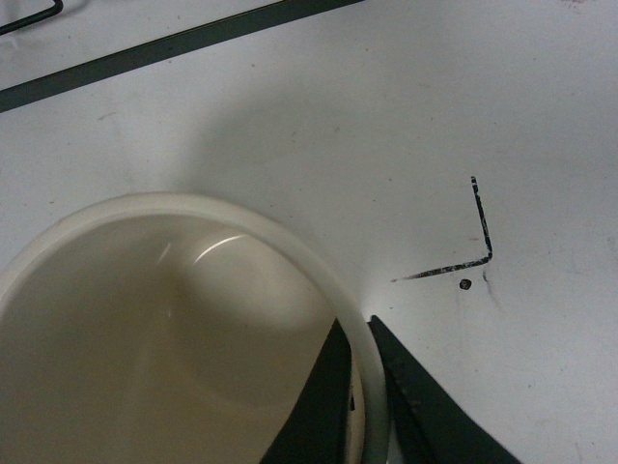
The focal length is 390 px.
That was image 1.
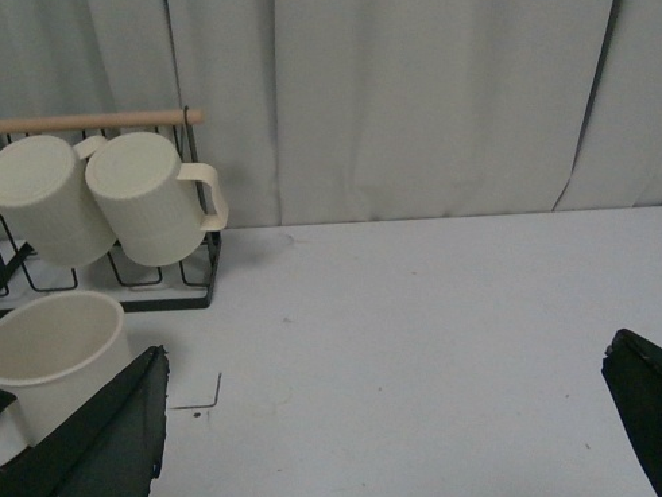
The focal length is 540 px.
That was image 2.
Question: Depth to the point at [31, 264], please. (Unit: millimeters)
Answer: 564 millimeters

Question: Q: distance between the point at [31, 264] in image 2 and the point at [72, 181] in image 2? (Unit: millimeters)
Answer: 196 millimeters

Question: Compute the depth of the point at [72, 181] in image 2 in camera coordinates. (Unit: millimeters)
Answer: 421 millimeters

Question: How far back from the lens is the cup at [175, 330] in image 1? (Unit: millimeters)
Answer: 151 millimeters

